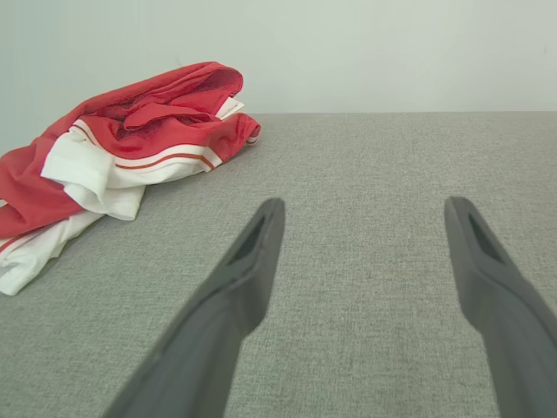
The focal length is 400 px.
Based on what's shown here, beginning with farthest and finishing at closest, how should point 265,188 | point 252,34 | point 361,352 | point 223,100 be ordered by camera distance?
1. point 252,34
2. point 223,100
3. point 265,188
4. point 361,352

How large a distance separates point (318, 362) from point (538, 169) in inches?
9.34

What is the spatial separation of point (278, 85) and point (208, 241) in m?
0.417

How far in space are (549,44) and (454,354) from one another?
54.6 centimetres

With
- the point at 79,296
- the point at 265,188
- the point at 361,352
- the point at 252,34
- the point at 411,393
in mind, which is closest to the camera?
the point at 411,393

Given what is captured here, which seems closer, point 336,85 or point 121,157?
point 121,157

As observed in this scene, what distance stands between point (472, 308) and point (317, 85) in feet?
1.917

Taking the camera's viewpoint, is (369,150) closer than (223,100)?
Yes

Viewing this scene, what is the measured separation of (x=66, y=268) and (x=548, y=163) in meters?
0.373

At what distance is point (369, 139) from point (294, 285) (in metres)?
0.197

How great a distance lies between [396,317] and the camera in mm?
208

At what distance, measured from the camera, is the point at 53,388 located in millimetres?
225

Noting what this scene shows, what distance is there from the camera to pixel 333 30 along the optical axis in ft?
1.891

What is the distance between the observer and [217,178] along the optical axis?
1.177 feet

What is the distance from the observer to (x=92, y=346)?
9.47 inches

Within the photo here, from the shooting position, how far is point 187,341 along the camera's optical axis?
0.072 metres

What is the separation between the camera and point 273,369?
0.203 meters

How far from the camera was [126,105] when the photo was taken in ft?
1.262

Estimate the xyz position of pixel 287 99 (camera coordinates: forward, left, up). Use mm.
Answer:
(651, -17, 176)

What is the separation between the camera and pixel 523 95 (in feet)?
1.813

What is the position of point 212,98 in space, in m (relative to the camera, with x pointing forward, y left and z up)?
(0.404, 0.062, 0.108)

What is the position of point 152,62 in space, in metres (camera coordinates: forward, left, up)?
(0.670, 0.194, 0.232)

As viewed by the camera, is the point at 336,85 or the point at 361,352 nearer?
the point at 361,352
